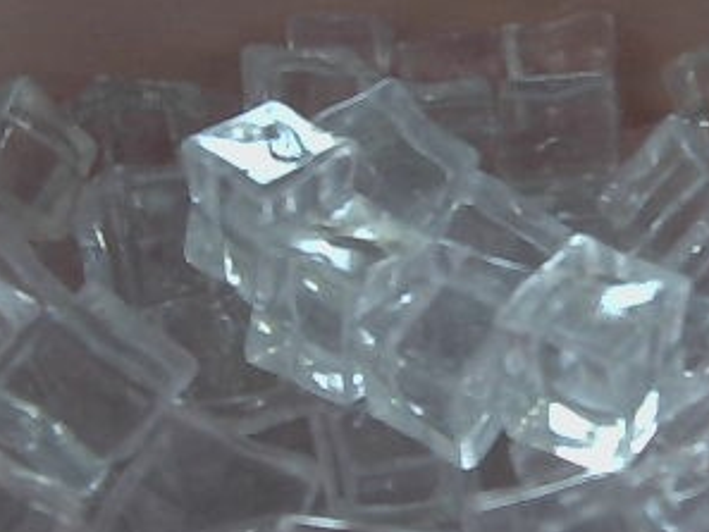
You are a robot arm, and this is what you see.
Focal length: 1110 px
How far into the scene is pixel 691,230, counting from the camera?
0.189 m
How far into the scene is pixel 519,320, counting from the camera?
0.164 m
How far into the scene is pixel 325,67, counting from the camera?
0.233 m
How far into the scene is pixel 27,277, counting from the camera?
0.171 m
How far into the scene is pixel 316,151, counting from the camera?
0.189 m
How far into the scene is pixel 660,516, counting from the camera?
0.145 m
